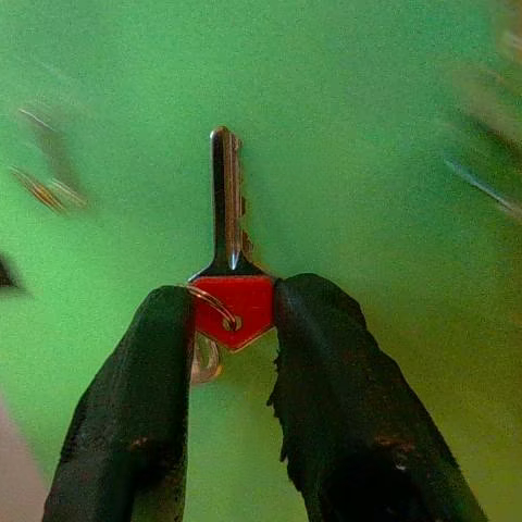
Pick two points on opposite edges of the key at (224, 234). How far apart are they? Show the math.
True size ≈ 4.9 cm
Endpoints: (211, 141), (241, 348)
Size in pixels = √((241 − 211)² + (348 − 141)²) = 209 px
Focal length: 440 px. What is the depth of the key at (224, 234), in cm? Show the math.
Depth = focal length × true size / size in pixels = 440 × 4.9 / 209 = 10.3 cm
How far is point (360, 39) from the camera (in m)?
0.076
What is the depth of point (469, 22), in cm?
6.9
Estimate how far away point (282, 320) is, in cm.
9.6
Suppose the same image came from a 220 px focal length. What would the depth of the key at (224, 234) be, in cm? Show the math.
Depth = focal length × true size / size in pixels = 220 × 4.9 / 209 = 5.2 cm
